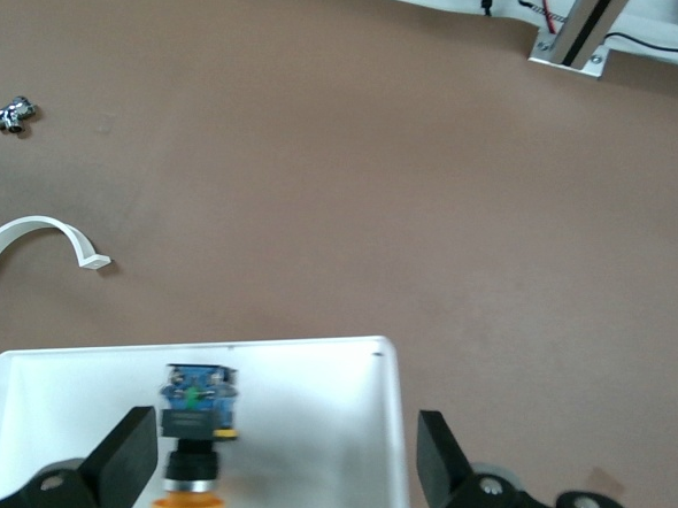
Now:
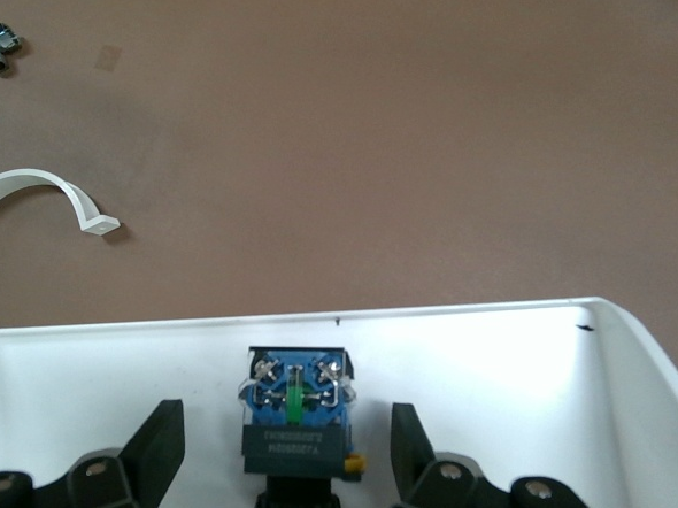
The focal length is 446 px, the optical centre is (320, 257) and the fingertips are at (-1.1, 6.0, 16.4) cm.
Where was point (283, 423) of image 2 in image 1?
[183, 408]
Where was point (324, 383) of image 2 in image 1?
[209, 385]
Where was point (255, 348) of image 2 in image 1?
[172, 365]
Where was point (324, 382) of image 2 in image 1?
[209, 385]
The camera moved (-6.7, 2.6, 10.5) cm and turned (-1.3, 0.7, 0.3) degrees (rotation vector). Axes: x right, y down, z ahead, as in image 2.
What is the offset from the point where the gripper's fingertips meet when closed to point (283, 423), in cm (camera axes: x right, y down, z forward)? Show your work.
Match in image 1: (183, 408)
Lens distortion: small
Corrected for the turn = (183, 408) rotated by (1.3, -0.7, -0.3) degrees = (179, 398)
Parallax in x = 179 - 283 = -104 px
Pixels from centre = 179 - 320 = -141 px
Depth = (focal length * move right - pixels from centre * move ahead) / parallax = (446 * (-6.7) - (-141) * 10.5) / (-104) = (-2988.2 - (-1480.5)) / (-104) = -1507.7 / (-104) = 14.5 cm
Right of the camera = (x - centre x) * depth / focal length = (283 - 320) * 14.5 / 446 = -1.2 cm
Down from the camera = (y - centre y) * depth / focal length = (423 - 257) * 14.5 / 446 = 5.4 cm
From the fingertips = (right, down, depth) - fingertips = (-1.2, 5.4, 14.5) - (-1.1, 6.0, 16.4) = (-0.1, -0.6, -1.9) cm
If I closed now, would that point be between the fingertips? yes
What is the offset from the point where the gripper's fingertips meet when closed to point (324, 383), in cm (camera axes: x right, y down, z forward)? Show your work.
Match in image 1: (209, 385)
Lens distortion: small
Corrected for the turn = (209, 385) rotated by (1.3, -0.7, -0.3) degrees = (205, 375)
Parallax in x = 205 - 324 = -119 px
Pixels from centre = 205 - 320 = -115 px
Depth = (focal length * move right - pixels from centre * move ahead) / parallax = (446 * (-6.7) - (-115) * 10.5) / (-119) = (-2988.2 - (-1207.5)) / (-119) = -1780.7 / (-119) = 15.0 cm
Right of the camera = (x - centre x) * depth / focal length = (324 - 320) * 15.0 / 446 = 0.1 cm
Down from the camera = (y - centre y) * depth / focal length = (383 - 257) * 15.0 / 446 = 4.2 cm
From the fingertips = (right, down, depth) - fingertips = (0.1, 4.2, 15.0) - (-1.1, 6.0, 16.4) = (1.2, -1.8, -1.4) cm
If I closed now, would that point be between the fingertips? no
